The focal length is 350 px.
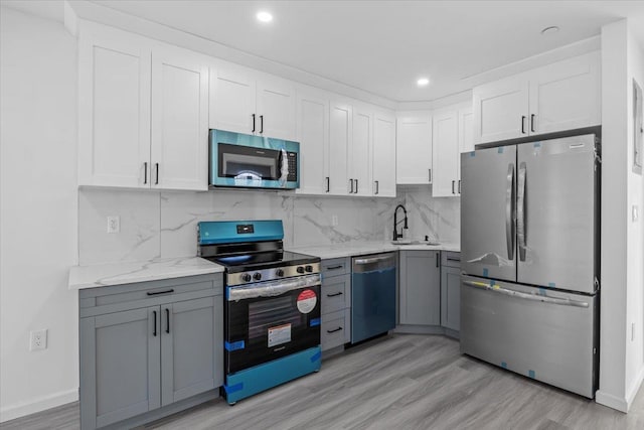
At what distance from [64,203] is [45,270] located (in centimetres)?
48

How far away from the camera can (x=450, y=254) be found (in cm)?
366

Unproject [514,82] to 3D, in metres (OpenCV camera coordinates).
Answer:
(1.70, -1.18, 3.11)

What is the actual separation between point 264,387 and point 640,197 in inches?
128

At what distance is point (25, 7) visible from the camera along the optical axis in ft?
7.57

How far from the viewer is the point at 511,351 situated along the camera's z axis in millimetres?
2908

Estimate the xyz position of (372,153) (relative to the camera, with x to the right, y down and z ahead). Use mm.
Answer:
(577, -697, 3996)

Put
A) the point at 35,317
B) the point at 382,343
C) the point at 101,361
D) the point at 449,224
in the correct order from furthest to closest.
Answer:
1. the point at 449,224
2. the point at 382,343
3. the point at 35,317
4. the point at 101,361

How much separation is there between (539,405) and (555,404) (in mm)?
122

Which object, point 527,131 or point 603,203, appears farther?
point 527,131

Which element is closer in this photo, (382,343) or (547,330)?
(547,330)

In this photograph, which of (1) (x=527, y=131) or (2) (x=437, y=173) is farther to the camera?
(2) (x=437, y=173)

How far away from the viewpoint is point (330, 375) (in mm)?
2926

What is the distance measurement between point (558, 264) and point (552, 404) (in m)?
0.99

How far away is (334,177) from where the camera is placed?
11.9 feet

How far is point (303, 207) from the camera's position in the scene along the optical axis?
147 inches

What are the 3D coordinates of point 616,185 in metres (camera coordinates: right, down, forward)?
(2.04, -0.20, 2.43)

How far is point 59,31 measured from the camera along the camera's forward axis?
8.14 ft

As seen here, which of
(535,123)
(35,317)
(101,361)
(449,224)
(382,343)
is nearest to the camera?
(101,361)

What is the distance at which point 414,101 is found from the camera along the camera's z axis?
4.19 meters

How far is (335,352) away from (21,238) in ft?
8.59

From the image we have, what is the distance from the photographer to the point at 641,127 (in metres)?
2.69

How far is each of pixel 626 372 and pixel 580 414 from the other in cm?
44
